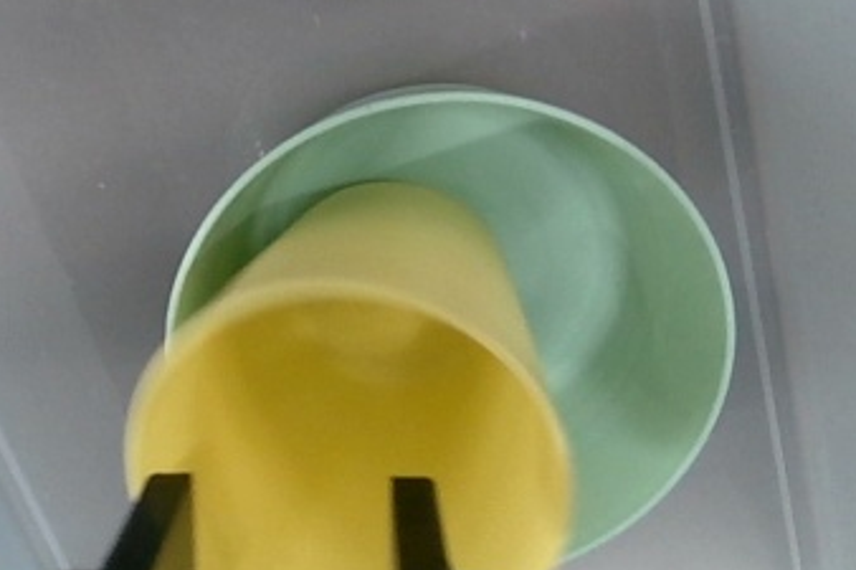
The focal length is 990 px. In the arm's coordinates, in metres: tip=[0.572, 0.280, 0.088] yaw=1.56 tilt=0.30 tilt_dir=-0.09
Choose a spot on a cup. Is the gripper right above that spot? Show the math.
Cup: pixel (363, 358)
Spot straight below the gripper: (318, 268)
Offset right in the image ≈ 0.011 m
Offset up in the image ≈ -0.022 m
Image right, in the arm's axes = (cos(yaw), sin(yaw)) = (cos(1.56), sin(1.56)) = (0.011, 1.000)
Image up, in the arm's axes = (-sin(yaw), cos(yaw)) = (-1.000, 0.011)
Move = offset right · image right + offset up · image up = 0.011 · (0.011, 1.000) + (-0.022) · (-1.000, 0.011) = (0.022, 0.011) m
Goal = tip + move = (0.572, 0.280) + (0.022, 0.011) = (0.594, 0.291) m
Distance to move = √(0.022² + 0.011²) = 0.025 m
Lined up (within 0.02 m)? 0.025 ≥ 0.02, so no
